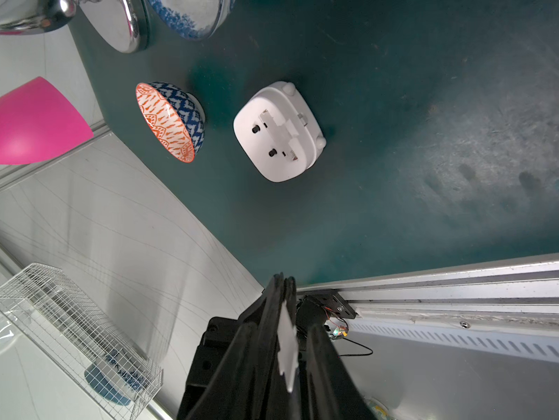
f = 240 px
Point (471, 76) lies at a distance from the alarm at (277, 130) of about 153 millimeters.
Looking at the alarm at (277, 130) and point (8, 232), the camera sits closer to the alarm at (277, 130).
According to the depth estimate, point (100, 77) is 533 millimeters from the camera.
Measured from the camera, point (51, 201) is 617 millimeters away.
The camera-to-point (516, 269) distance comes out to 215 millimeters.
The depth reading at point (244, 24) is 234 millimeters.
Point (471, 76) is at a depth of 157 millimeters.
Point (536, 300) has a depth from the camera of 221 millimeters.
